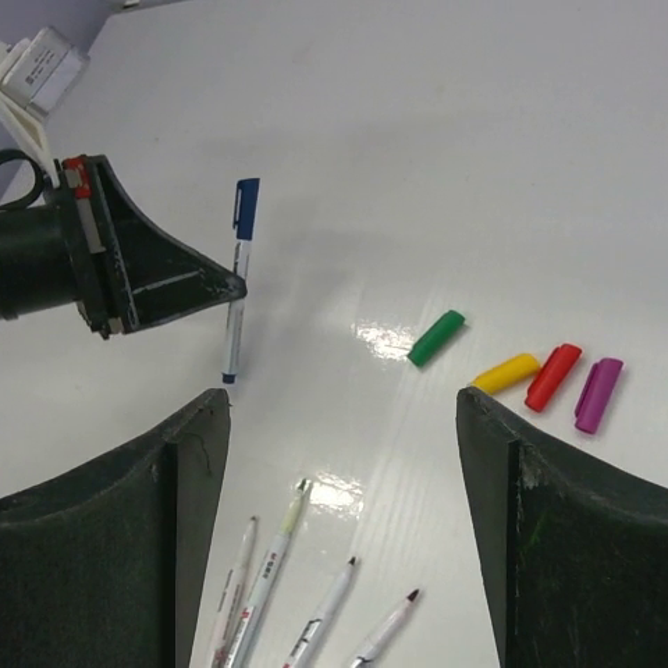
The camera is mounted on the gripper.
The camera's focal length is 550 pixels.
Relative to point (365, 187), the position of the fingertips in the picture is lower.
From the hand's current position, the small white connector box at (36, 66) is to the left.
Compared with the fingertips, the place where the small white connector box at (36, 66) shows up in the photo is higher.
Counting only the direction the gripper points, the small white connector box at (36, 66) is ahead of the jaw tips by 0.18 meters.
